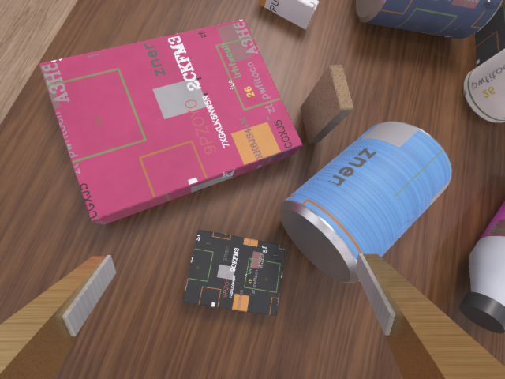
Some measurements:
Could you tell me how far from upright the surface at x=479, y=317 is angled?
approximately 0°

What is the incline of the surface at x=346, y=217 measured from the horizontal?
approximately 10°

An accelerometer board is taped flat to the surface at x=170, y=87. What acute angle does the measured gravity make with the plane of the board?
approximately 90°

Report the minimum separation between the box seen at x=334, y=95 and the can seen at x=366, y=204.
approximately 0.7 in

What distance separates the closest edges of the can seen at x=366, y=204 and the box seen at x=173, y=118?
approximately 1.0 in

